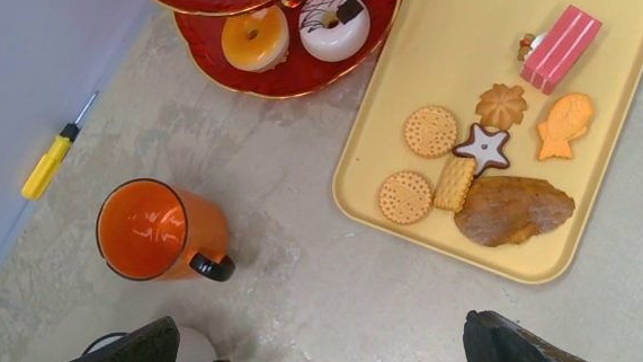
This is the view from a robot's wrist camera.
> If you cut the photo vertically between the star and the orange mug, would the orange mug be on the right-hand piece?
no
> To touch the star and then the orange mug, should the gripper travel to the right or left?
left
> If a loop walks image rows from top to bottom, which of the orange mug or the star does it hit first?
the star
